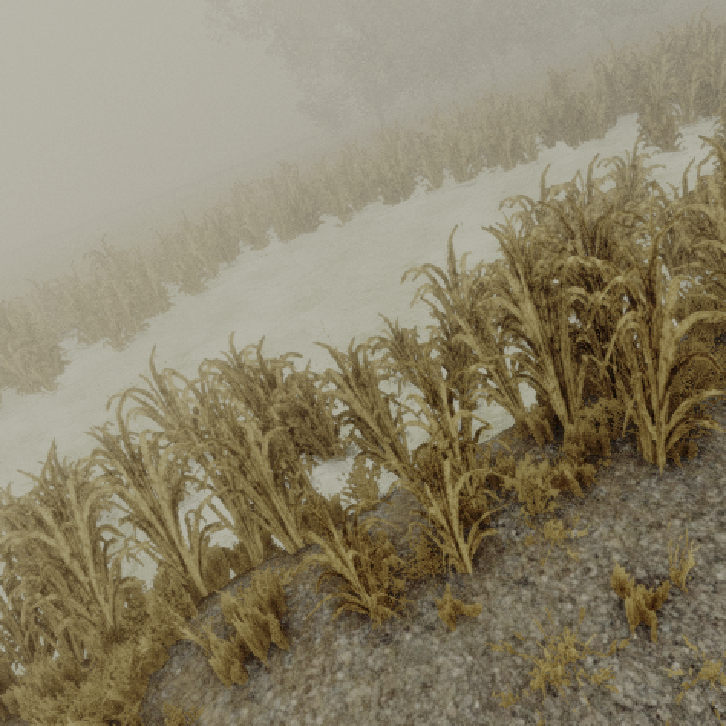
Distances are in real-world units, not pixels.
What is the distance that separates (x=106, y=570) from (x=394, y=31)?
32697mm

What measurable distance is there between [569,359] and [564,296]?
583 mm

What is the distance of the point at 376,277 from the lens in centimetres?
1185

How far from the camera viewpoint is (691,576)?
9.74 feet

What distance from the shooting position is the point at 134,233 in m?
27.4

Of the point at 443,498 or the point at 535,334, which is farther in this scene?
the point at 535,334

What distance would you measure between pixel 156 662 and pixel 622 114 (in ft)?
60.0

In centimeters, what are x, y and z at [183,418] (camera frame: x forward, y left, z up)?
(604, 217, -68)

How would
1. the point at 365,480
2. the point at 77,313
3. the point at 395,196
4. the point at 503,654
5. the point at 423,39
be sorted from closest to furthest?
the point at 503,654 → the point at 365,480 → the point at 77,313 → the point at 395,196 → the point at 423,39

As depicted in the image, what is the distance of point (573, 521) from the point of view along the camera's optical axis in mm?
3505

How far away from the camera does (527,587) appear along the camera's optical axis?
3.28m

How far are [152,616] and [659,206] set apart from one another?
707cm

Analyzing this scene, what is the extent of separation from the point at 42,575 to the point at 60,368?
9.22 m

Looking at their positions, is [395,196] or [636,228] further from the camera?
[395,196]

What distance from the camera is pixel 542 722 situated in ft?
8.49

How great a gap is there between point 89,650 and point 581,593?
157 inches

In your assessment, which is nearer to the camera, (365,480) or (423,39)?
(365,480)

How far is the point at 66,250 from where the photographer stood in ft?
108

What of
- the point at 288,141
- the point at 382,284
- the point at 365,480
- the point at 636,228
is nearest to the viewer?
the point at 365,480

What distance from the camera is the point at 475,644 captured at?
3.10 m
